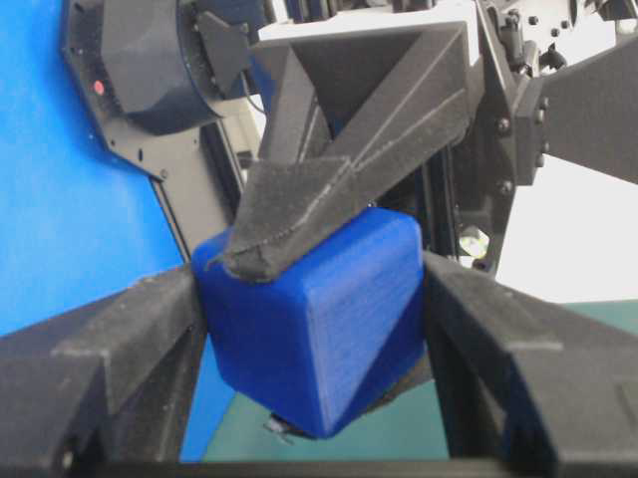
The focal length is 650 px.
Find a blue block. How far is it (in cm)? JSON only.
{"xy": [313, 343], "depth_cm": 12.7}
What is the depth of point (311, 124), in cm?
17.4
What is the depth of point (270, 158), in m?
0.157
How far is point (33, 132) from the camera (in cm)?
46.6
